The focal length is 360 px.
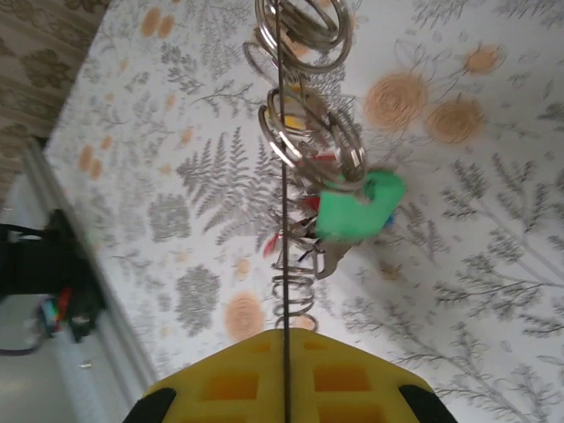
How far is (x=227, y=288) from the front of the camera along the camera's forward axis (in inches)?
11.64

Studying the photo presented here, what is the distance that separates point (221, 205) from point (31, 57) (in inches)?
19.85

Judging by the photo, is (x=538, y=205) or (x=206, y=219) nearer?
(x=538, y=205)

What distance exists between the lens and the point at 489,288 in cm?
18.6

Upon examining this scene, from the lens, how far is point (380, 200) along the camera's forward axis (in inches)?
7.07

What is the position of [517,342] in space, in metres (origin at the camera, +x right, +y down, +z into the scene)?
(0.117, 0.065, 0.176)

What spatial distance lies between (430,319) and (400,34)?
0.608ft

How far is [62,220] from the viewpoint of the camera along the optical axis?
1.602ft

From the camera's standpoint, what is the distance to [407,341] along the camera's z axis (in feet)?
0.677

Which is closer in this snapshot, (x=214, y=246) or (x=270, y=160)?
(x=270, y=160)

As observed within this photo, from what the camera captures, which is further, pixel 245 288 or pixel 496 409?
pixel 245 288

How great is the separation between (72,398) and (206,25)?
1.489ft

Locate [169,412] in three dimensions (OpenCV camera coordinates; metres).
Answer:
(-0.018, 0.032, 0.056)

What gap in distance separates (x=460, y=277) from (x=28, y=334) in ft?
1.934

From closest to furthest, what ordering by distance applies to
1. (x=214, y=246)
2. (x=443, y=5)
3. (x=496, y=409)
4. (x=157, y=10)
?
(x=496, y=409) → (x=443, y=5) → (x=214, y=246) → (x=157, y=10)

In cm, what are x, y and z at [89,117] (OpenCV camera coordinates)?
(-27.6, -13.5, 50.5)

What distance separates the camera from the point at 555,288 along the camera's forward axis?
0.558 feet

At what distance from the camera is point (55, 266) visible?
1.361ft

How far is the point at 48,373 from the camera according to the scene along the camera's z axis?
1.527 ft

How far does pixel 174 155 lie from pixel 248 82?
4.37 inches

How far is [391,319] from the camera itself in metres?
0.214

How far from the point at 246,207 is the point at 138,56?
0.959 feet

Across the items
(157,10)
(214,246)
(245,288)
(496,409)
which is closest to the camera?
(496,409)
